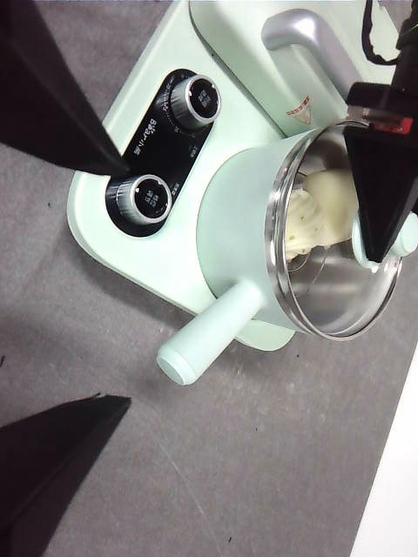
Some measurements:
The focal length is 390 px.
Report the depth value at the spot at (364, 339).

About 22.9 inches.

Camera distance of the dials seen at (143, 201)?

About 10.4 inches.

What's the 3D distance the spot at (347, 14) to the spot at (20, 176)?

About 12.4 inches.

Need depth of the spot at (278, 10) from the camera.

About 11.7 inches.

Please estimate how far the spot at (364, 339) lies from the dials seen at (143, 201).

About 17.3 inches.

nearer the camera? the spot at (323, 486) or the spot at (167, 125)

The spot at (167, 125).

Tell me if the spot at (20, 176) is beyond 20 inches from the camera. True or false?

False.

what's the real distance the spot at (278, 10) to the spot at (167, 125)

About 4.8 inches.

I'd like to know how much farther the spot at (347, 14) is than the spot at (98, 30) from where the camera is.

About 1.9 inches.

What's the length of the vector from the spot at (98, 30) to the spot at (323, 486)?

About 23.2 inches.

